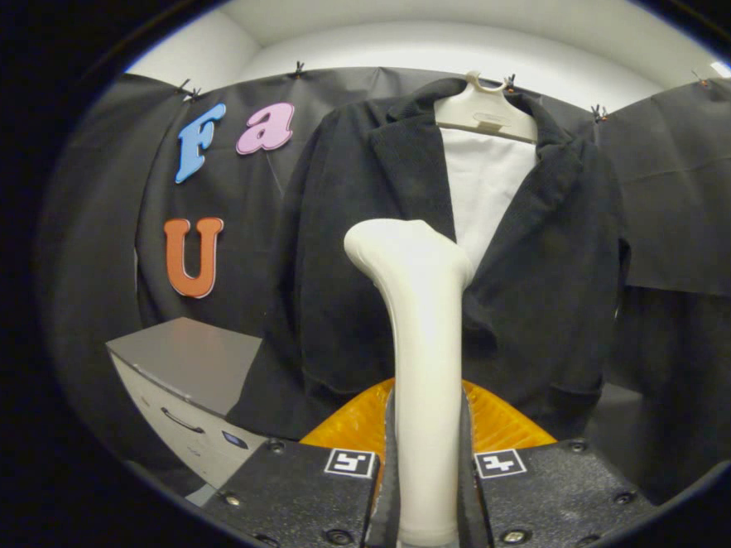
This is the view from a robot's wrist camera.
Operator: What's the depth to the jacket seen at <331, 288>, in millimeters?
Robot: About 239 mm.
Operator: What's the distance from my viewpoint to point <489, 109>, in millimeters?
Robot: About 257 mm.
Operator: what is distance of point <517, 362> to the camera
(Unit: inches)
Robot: About 8.3 in.
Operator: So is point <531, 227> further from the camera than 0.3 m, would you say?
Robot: No.
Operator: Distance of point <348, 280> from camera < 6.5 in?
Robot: No.
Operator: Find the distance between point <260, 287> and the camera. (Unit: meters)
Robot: About 0.756 m.
